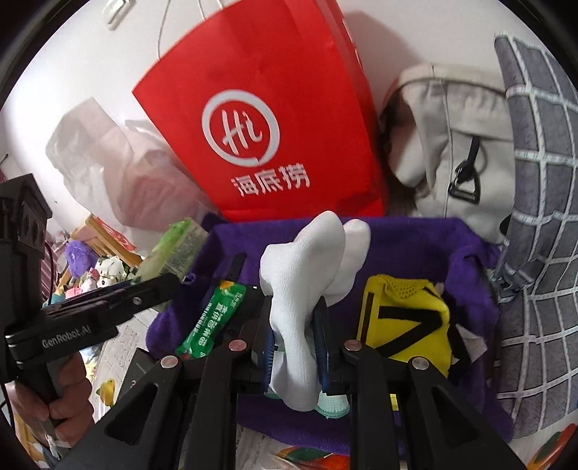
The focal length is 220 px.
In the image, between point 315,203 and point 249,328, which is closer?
point 249,328

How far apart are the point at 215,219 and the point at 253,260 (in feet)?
0.314

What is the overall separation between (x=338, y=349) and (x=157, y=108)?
0.281 metres

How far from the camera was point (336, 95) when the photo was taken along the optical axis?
142mm

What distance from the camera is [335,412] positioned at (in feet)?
0.330

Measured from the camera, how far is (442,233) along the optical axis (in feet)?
0.579

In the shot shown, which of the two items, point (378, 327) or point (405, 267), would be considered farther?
point (405, 267)

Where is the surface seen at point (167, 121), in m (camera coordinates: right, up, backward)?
(-0.146, 0.143, -0.197)

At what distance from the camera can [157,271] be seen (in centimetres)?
13.8

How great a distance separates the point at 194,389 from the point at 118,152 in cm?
31.6

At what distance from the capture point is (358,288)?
0.210m

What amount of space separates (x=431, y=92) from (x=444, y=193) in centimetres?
9.6

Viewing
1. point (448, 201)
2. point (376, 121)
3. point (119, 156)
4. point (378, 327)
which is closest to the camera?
point (378, 327)

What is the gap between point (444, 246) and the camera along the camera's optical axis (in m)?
0.172

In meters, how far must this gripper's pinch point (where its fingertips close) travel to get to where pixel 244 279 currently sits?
0.160

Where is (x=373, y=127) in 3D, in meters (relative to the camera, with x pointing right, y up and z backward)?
(0.077, 0.114, -0.184)

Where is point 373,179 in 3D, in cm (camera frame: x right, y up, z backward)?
(7.6, 6.3, -19.6)

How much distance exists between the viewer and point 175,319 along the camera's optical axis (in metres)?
0.239

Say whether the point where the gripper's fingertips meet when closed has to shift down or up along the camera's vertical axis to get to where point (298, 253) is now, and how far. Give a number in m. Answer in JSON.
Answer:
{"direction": "up", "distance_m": 0.033}

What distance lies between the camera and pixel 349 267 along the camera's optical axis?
0.136m

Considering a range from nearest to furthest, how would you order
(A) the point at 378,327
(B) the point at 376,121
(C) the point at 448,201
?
(A) the point at 378,327 < (C) the point at 448,201 < (B) the point at 376,121

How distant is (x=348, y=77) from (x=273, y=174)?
125 mm

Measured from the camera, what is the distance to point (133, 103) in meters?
0.295

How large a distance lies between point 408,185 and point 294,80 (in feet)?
0.491

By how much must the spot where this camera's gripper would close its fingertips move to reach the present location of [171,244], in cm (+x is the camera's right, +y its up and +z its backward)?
(-9.2, 3.8, -1.9)

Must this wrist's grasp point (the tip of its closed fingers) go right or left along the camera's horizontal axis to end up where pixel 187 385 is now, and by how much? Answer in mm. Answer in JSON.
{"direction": "left", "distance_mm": 39}

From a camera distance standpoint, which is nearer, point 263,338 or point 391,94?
point 263,338
